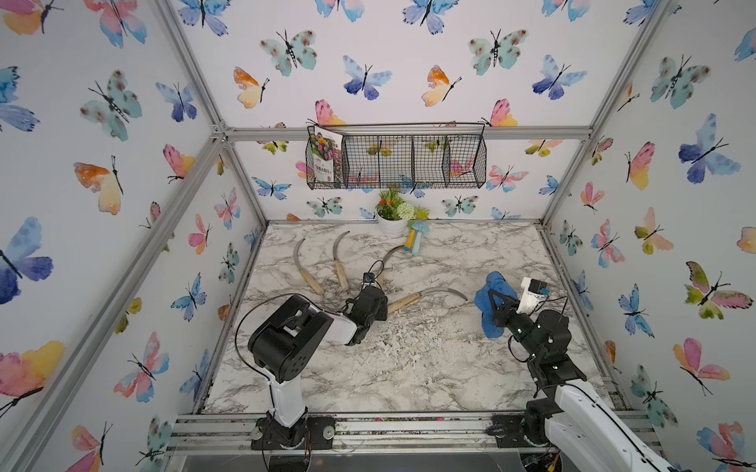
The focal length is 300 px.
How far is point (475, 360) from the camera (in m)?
0.88
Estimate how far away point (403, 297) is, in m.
1.00
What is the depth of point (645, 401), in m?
0.78
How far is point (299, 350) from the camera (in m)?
0.49
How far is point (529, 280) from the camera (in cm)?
70.8
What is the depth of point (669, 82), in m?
0.71
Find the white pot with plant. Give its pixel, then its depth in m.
(395, 214), 1.071 m
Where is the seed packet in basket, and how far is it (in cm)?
(325, 144), 89.5 cm
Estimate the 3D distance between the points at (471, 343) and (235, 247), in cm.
87.5
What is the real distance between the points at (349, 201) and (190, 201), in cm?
53.4
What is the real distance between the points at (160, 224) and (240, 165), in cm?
43.0
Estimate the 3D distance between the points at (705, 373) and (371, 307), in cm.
74.0
